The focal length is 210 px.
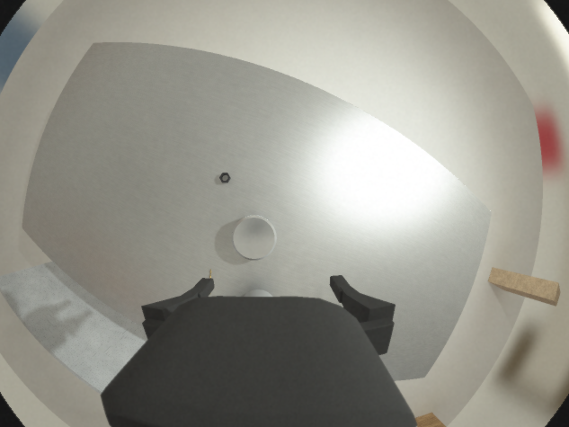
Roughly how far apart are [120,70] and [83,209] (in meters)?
0.39

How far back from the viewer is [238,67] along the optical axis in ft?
1.32

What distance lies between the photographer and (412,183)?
46.4 centimetres

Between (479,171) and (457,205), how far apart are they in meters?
1.47

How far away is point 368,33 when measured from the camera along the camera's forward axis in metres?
1.10

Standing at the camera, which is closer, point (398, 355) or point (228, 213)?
point (228, 213)

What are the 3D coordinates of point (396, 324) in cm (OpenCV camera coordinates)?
(31.4, 30.9, 46.9)

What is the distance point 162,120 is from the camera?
1.254ft

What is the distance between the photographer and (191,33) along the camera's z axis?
934 mm

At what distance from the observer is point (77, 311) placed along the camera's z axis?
406 millimetres

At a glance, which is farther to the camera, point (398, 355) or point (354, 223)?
point (398, 355)

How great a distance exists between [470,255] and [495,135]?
211.4 centimetres

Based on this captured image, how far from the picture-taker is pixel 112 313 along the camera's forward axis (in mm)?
527

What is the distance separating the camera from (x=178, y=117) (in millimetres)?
387

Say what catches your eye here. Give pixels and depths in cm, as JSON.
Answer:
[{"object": "nut", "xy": [222, 175], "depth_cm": 39.6}, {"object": "can", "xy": [253, 237], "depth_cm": 38.0}]

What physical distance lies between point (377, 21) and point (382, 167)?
5.784 ft

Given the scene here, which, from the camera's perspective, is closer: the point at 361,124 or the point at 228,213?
the point at 228,213

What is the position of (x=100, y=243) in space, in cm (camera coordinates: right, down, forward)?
(-44.6, 7.1, 36.4)
